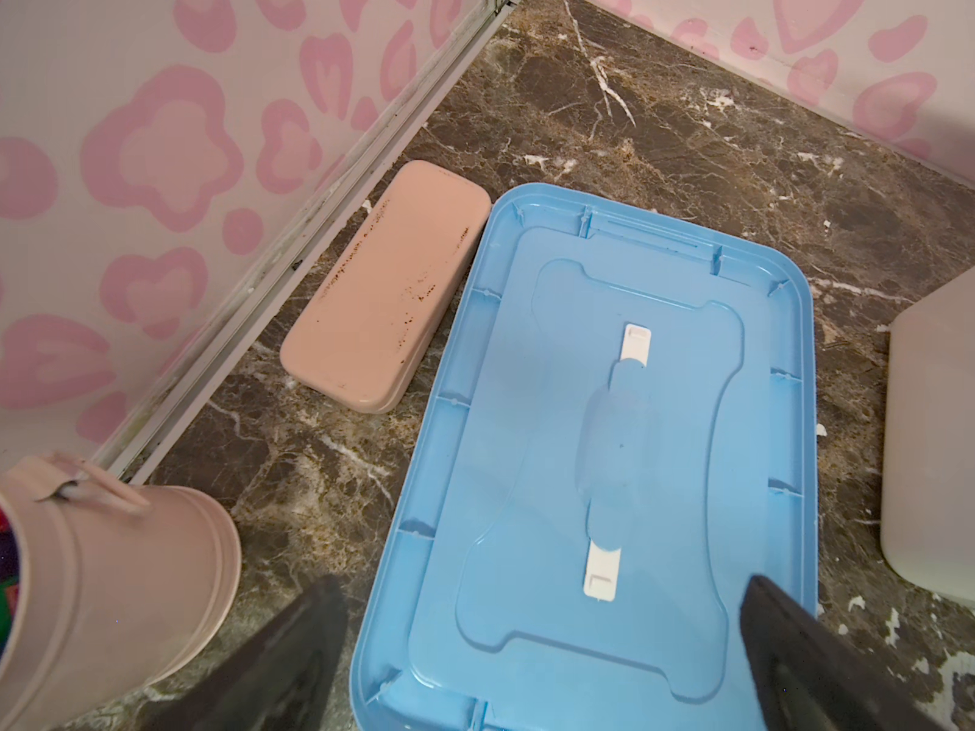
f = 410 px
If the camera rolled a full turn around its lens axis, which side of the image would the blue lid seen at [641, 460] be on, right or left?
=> right
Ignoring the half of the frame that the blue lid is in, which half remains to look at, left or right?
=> left
